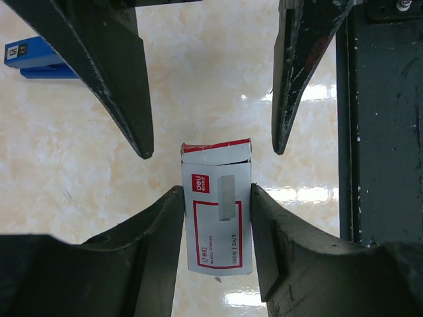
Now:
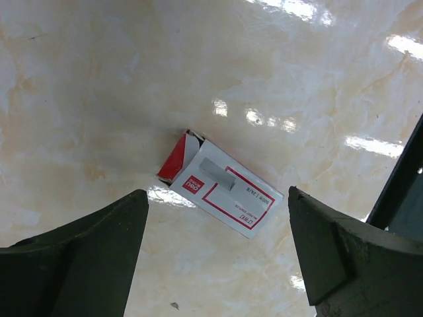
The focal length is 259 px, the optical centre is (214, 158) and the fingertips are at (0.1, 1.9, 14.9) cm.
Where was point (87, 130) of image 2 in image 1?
[149, 161]
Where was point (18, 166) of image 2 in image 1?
[118, 188]
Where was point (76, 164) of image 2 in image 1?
[145, 180]
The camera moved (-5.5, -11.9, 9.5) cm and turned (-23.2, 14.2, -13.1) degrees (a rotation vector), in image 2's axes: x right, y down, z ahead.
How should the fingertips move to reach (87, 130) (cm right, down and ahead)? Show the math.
In image 1: (149, 161)
Lens distortion: small
Corrected for the turn = (149, 161) rotated by (23.2, -14.2, 13.1) degrees = (78, 18)
Parallax in y = 18 - 130 = -112 px
Pixels from centre = 18 - 158 = -140 px
Depth = (focal length * move down - pixels from centre * move ahead) / parallax = (259 * (-11.9) - (-140) * 9.5) / (-112) = (-3082.1 - (-1330)) / (-112) = -1752.1 / (-112) = 15.6 cm
Right of the camera = (x - centre x) * depth / focal length = (87 - 214) * 15.6 / 259 = -7.6 cm
Down from the camera = (y - centre y) * depth / focal length = (130 - 158) * 15.6 / 259 = -1.7 cm
From the fingertips = (right, down, depth) - fingertips = (-7.6, -1.7, 15.6) - (0.1, 1.9, 14.9) = (-7.7, -3.6, 0.7) cm
Would closing now pinch that exact spot? no
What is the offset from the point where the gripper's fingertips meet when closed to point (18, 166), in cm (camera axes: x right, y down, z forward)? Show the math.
In image 1: (118, 188)
Lens distortion: small
Corrected for the turn = (118, 188) rotated by (23.2, -14.2, 13.1) degrees = (35, 41)
Parallax in y = 41 - 166 = -125 px
Pixels from centre = 41 - 158 = -117 px
Depth = (focal length * move down - pixels from centre * move ahead) / parallax = (259 * (-11.9) - (-117) * 9.5) / (-125) = (-3082.1 - (-1111.5)) / (-125) = -1970.6 / (-125) = 15.8 cm
Right of the camera ~ -12.2 cm
Down from the camera ~ 0.4 cm
From the fingertips = (right, down, depth) - fingertips = (-12.2, 0.4, 15.8) - (0.1, 1.9, 14.9) = (-12.3, -1.5, 0.9) cm
Would closing now pinch that exact spot? no
